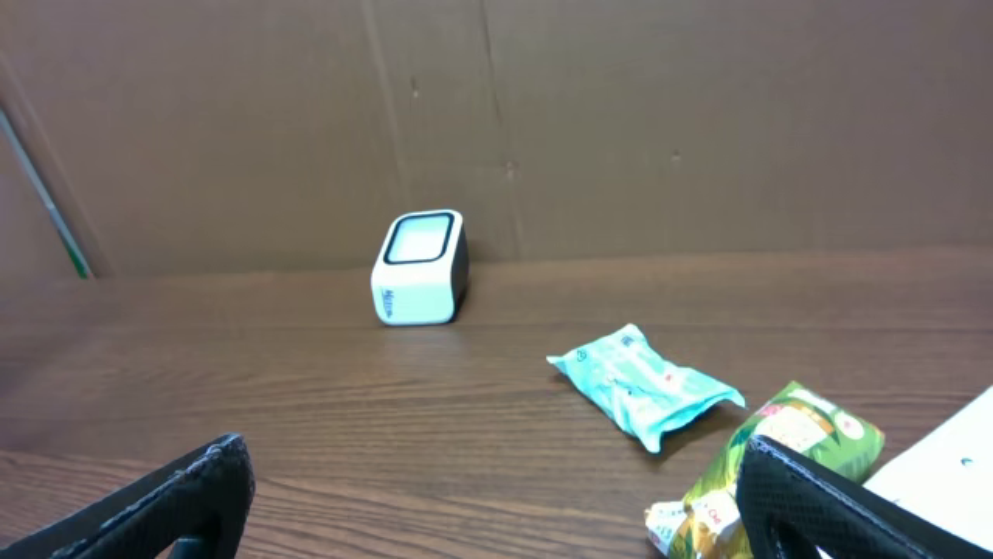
gripper tip distance to the teal packet at (649,393): 285 mm.
the green packet at (694,527) side-to-side offset: Right 94 mm.
the green packet at (694,527) range from camera: 233 mm.
